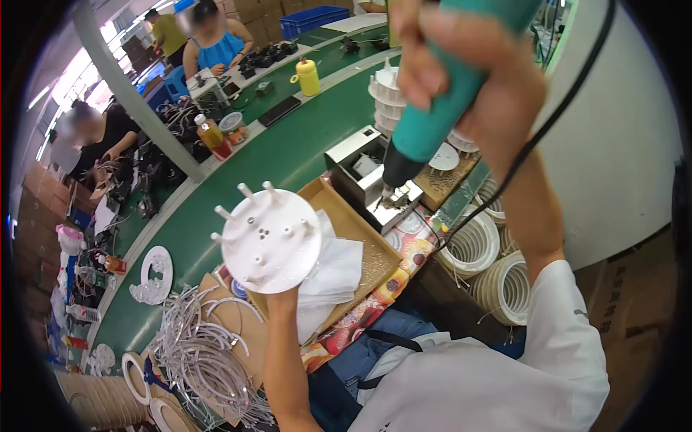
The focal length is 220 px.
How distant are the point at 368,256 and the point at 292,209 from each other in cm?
29.9

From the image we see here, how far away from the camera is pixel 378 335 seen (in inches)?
20.89

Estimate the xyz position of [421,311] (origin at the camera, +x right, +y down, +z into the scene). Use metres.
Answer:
(0.398, 0.555, 1.105)

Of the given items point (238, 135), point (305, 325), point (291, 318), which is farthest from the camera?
point (238, 135)

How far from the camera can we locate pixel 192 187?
599 mm

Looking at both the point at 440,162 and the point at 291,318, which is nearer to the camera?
the point at 291,318

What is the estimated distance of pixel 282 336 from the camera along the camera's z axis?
251 millimetres

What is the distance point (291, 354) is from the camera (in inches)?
10.26

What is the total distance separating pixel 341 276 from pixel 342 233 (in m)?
0.108

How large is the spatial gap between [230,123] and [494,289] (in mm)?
925

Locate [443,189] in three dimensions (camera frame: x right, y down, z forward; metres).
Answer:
(0.246, -0.060, 0.550)

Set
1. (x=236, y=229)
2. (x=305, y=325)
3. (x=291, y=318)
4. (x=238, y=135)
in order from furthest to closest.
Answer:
(x=238, y=135) > (x=305, y=325) > (x=291, y=318) > (x=236, y=229)

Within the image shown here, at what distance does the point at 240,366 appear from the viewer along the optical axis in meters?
0.379

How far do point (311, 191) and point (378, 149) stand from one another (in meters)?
0.192

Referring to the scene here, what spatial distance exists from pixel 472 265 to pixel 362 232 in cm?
35.4

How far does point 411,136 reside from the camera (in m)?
0.132

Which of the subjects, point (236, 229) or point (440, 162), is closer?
point (236, 229)

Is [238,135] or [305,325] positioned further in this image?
[238,135]

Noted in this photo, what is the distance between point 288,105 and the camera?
710 mm

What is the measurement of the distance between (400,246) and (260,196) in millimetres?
364

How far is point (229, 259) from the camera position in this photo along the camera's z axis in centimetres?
19.5

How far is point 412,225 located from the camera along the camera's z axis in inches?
20.45

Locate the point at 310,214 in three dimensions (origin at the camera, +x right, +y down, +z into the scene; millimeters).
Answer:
(-39, 2, 215)
